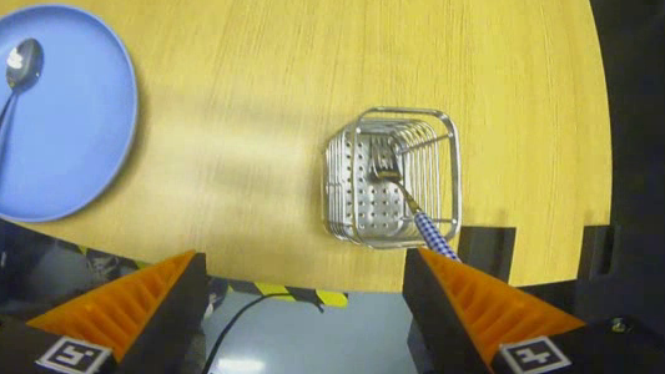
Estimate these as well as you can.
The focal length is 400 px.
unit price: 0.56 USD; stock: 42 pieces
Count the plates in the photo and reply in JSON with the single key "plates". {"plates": 1}
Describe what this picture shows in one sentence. A gripper with orange fingers is at the edge of a light wooden table that holds a wire basket with a fork in it and a blue plate with a spoon on it.
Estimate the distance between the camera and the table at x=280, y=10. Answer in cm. 34.5
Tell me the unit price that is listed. 0.56 USD
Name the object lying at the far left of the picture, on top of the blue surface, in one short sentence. It is a metal spoon.
